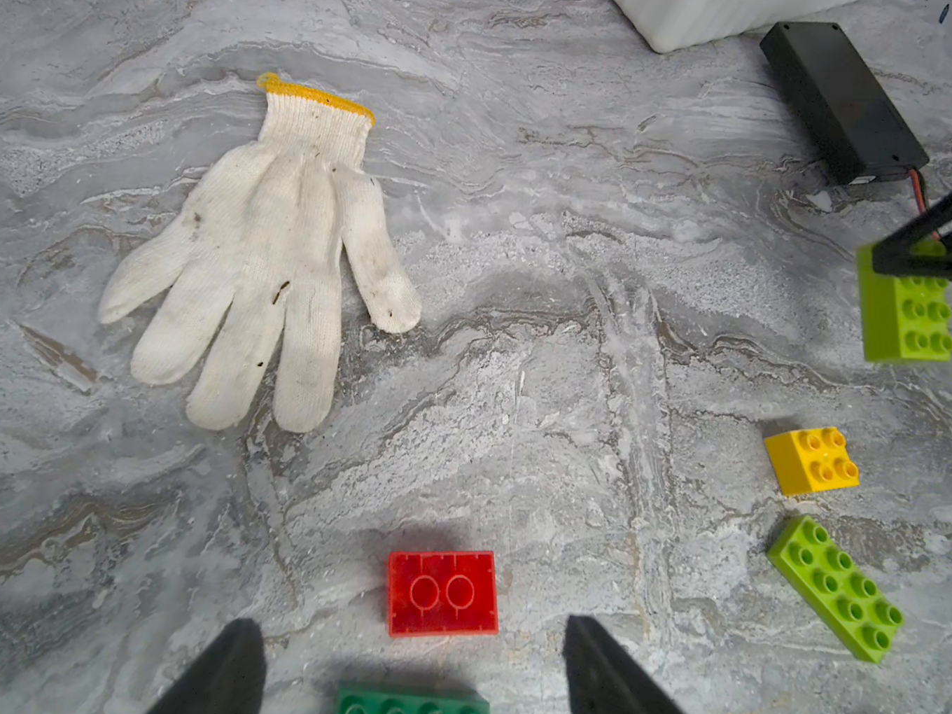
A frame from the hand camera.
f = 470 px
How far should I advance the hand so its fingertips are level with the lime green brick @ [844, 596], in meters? 0.107 meters forward.
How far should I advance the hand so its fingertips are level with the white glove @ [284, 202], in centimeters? 22.6 centimeters along the approach axis.
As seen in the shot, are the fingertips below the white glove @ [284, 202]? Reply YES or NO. YES.
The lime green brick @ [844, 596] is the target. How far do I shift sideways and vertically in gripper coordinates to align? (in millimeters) Shift 222 millimeters right and 116 millimeters down.
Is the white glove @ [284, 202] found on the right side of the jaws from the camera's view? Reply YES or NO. NO
